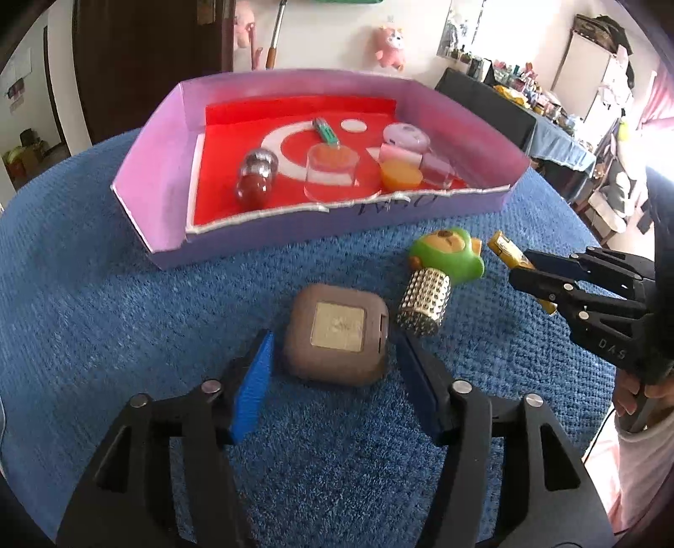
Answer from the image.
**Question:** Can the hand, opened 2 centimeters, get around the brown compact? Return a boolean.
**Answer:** false

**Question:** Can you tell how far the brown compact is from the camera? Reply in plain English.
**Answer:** Approximately 11.8 centimeters.

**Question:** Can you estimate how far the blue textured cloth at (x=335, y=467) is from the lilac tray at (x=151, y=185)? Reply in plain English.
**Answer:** 19.1 centimeters

